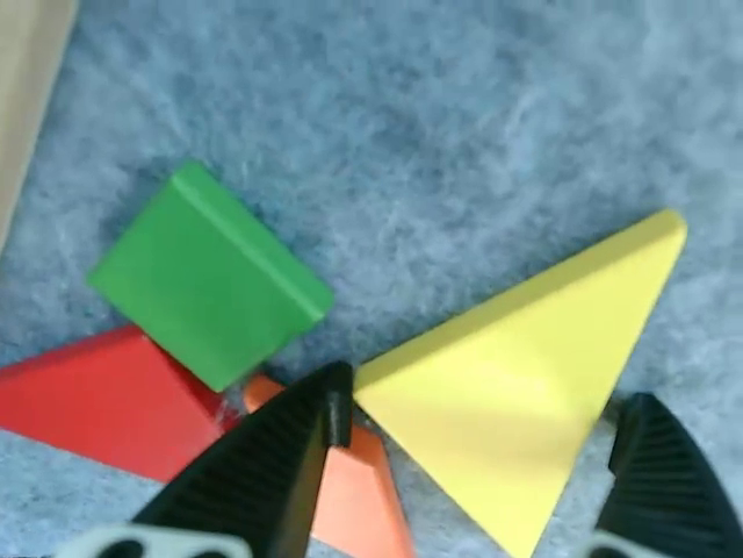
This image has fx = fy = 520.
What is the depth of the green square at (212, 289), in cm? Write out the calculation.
True size ≈ 3.4 cm
Opposite edges: (138, 217), (276, 350)
Size in pixels = √((276 − 138)² + (350 − 217)²) = 192 px
Depth = focal length × true size / size in pixels = 520 × 3.4 / 192 = 9.2 cm
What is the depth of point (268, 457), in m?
0.090
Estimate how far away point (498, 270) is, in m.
0.096
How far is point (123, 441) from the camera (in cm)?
12.7
